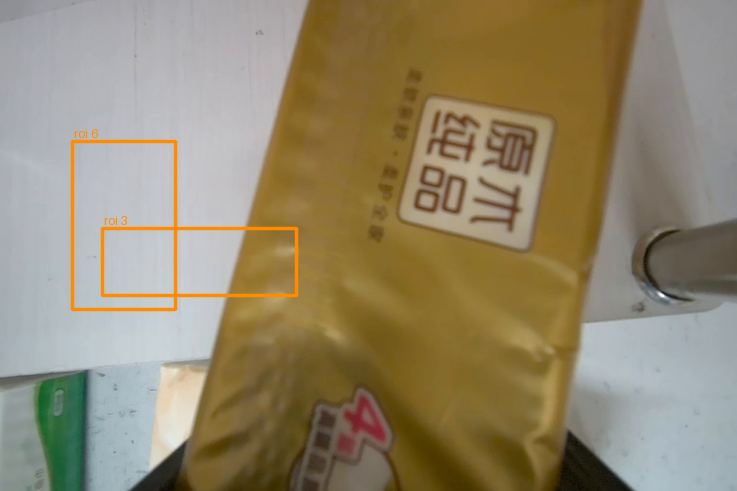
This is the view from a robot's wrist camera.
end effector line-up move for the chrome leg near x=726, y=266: Right: 113 millimetres, then up: 41 millimetres.
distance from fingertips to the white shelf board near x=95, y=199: 189 millimetres.
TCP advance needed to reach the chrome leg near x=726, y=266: 25 millimetres.
